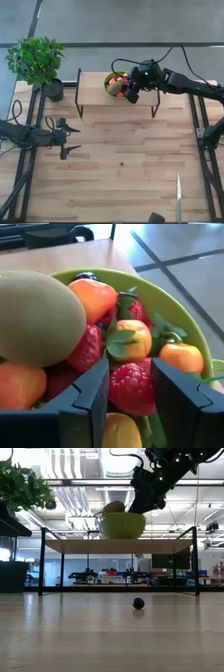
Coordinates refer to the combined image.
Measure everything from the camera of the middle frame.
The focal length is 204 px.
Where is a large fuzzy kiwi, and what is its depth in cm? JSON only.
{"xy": [28, 317], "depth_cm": 9.3}
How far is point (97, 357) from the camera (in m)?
0.127
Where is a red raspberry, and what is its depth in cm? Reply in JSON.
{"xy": [130, 387], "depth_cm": 10.3}
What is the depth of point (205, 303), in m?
1.668
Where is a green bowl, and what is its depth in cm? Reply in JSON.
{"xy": [190, 317], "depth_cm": 16.1}
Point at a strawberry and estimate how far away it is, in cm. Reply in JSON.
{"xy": [85, 347], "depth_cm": 12.3}
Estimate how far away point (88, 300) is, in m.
0.130
